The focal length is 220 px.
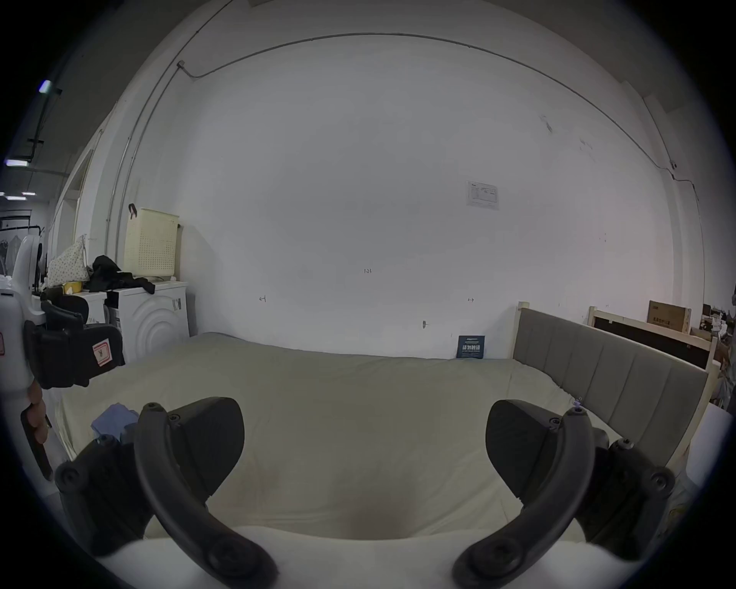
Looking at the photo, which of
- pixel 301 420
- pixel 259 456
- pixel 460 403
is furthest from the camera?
pixel 460 403

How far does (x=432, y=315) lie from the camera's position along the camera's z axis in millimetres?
1184

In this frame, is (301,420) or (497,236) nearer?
(301,420)

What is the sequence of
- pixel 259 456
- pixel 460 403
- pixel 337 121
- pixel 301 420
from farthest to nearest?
pixel 337 121, pixel 460 403, pixel 301 420, pixel 259 456

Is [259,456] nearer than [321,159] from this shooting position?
Yes

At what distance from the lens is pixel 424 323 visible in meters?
1.190

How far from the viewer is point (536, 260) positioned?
3.634 feet

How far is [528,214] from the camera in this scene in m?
1.086

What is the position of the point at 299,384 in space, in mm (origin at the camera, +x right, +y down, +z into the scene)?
(-268, 349, 775)

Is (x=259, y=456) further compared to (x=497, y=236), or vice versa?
(x=497, y=236)

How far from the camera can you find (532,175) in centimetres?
105.0

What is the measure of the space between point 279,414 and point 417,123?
5.392ft

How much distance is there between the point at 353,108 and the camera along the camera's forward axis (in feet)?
3.561

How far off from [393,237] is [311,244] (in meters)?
0.461

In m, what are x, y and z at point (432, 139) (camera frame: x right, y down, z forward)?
(0.394, -0.957, 1.083)

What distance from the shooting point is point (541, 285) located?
111.7 centimetres

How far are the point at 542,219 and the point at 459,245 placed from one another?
2.213 feet

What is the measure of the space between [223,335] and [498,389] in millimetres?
1545

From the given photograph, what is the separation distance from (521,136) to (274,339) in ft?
7.233

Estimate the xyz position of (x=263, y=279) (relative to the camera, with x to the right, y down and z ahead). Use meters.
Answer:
(-0.635, -0.092, 1.223)

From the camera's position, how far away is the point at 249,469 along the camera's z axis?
341 mm

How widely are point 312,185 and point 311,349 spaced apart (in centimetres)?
97.2

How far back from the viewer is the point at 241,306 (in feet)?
4.099
